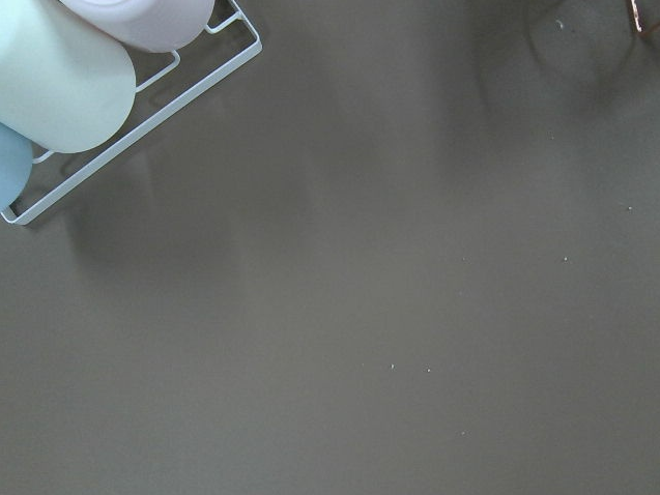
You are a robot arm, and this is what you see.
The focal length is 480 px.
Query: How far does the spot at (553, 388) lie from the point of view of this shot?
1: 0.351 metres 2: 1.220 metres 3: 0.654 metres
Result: 1
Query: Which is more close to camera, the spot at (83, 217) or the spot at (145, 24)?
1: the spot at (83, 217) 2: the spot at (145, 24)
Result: 2
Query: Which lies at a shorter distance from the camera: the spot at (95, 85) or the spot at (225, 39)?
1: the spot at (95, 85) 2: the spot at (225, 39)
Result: 1
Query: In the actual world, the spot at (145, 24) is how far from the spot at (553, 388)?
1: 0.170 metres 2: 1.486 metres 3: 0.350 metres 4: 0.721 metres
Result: 3
